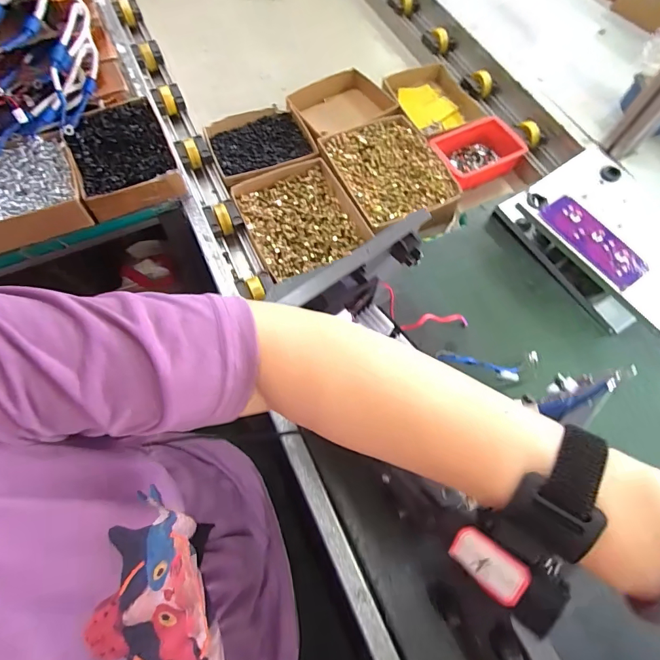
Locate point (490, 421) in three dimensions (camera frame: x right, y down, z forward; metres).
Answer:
(0.079, 0.045, 0.203)

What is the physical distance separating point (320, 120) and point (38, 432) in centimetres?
82.1

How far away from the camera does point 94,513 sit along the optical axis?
0.22 m

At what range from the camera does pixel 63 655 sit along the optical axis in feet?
0.61

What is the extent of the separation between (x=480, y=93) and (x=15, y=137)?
31.31 inches

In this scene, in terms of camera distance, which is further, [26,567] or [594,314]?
[594,314]

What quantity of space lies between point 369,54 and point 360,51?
0.085 feet

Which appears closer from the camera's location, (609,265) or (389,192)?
(609,265)

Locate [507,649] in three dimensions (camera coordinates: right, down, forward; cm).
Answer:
(11.4, 20.6, 26.6)

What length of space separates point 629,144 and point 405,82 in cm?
42.6

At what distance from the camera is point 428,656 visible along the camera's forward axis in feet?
1.23

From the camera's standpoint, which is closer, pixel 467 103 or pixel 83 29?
pixel 83 29

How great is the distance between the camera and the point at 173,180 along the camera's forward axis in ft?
1.84

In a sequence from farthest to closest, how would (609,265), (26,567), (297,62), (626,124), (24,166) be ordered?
(297,62) > (626,124) > (24,166) > (609,265) > (26,567)

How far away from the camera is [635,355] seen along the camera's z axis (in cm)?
52.2

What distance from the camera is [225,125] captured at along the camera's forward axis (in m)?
0.75

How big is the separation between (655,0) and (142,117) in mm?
996

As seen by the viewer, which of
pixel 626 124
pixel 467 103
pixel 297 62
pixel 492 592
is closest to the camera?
pixel 492 592

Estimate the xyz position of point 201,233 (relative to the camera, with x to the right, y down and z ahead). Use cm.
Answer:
(-18.4, -13.9, 57.3)

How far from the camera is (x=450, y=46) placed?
848mm

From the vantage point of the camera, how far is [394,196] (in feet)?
2.20

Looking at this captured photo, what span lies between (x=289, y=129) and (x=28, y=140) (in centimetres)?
41.6

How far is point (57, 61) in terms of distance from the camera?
50.1 centimetres
